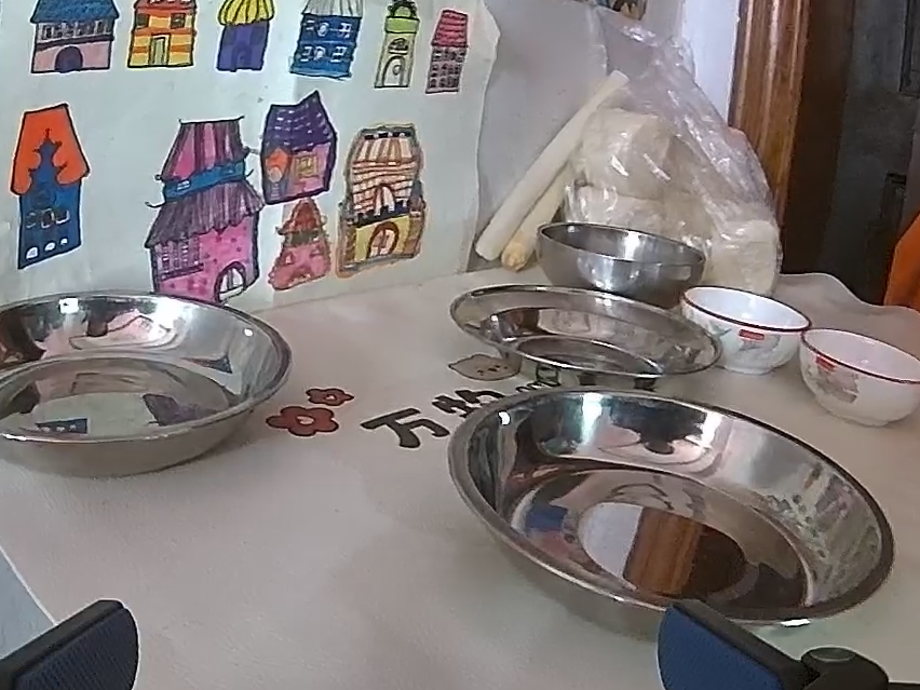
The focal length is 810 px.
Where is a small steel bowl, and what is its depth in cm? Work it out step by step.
Location: (637, 266)
Endpoints: (537, 244), (699, 280)
Size in the image = √((699 − 537)² + (280 − 244)²) = 166 px
Actual size ≈ 11.7 cm
Depth = focal length × actual size ÷ size in the image = 810 × 11.7 ÷ 166 = 57.1 cm
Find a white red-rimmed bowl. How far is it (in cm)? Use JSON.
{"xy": [860, 378], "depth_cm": 39.8}
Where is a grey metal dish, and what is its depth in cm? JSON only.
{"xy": [632, 500], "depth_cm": 31.1}
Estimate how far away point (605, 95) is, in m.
0.66
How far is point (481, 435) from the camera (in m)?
0.30
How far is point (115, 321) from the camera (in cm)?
39.7
